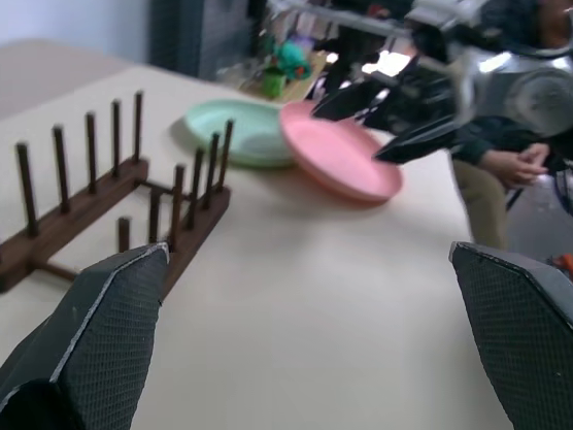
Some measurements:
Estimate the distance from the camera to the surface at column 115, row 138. 37.3 centimeters
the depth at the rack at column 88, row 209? 34.8 centimeters
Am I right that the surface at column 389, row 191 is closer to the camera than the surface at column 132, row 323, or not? No
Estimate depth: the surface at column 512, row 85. 34.9 centimeters
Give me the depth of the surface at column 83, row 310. 6.5 centimeters
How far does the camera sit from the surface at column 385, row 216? 48.2 centimeters
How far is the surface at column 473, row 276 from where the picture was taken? 9.6 centimeters
